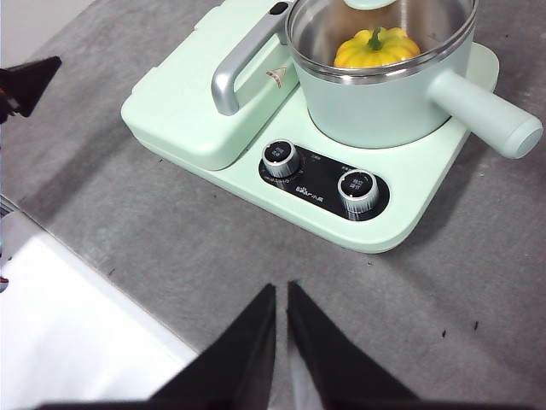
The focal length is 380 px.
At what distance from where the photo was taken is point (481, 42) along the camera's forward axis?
46.9cm

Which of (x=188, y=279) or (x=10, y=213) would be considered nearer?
(x=188, y=279)

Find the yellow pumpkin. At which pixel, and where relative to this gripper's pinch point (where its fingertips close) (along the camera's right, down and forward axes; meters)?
(375, 49), offset (0.087, -0.172, 0.232)

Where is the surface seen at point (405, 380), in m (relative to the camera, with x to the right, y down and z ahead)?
(0.099, 0.139, 0.304)

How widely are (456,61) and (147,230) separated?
0.362 meters

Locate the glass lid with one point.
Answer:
(427, 21)

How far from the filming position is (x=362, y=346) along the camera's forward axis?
0.326 metres

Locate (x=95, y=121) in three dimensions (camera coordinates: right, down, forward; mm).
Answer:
(-284, -127, 598)

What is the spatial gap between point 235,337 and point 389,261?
293mm

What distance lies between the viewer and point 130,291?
0.418m

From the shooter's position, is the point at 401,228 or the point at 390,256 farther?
the point at 390,256

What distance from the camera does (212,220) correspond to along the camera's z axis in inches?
17.29

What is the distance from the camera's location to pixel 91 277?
0.442 meters

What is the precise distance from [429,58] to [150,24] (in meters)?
0.594

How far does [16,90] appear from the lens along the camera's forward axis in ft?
1.318

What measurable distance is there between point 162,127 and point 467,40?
0.296 metres

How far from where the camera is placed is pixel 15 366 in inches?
15.98

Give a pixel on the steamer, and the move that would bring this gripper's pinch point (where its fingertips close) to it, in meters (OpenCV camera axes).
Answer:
[384, 102], offset (0.083, -0.111, 0.186)

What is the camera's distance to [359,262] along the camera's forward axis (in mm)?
365

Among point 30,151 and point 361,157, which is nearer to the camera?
point 361,157
